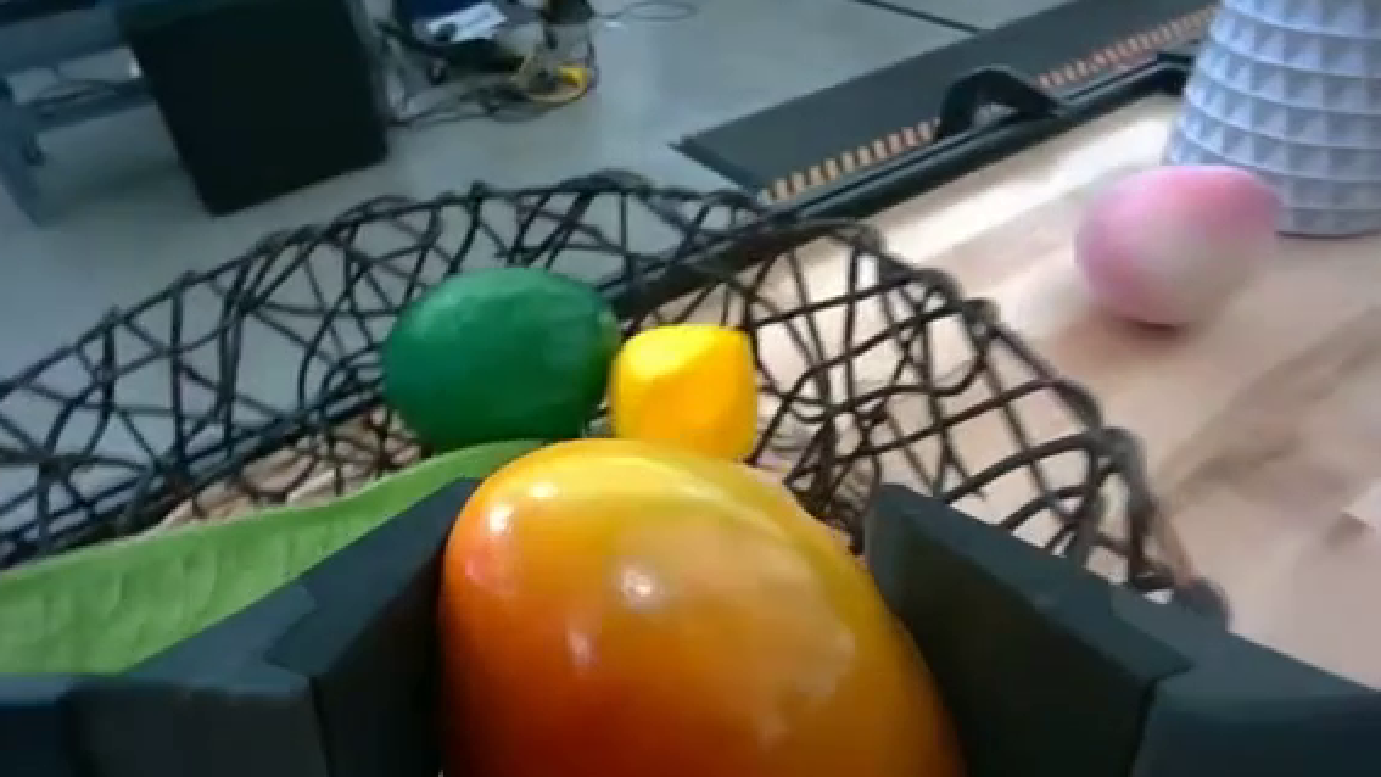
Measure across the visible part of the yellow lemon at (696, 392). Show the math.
Physical size ≈ 4.9 cm
Edge pixels: (610, 392), (758, 392)
Size in the image = 758 - 610 = 148 px
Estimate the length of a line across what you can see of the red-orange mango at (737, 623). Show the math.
Physical size ≈ 4.8 cm
Edge pixels: (442, 623), (899, 623)
Size in the image = 899 - 442 = 457 px
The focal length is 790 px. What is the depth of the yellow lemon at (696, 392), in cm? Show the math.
Depth = focal length · physical size / size in the image = 790 · 4.9 / 148 = 26.2 cm
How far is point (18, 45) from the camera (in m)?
2.094
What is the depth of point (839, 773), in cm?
7.1
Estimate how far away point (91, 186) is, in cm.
247.8
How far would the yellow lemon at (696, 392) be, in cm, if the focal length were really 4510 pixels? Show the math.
Depth = focal length · physical size / size in the image = 4510 · 4.9 / 148 = 149.3 cm
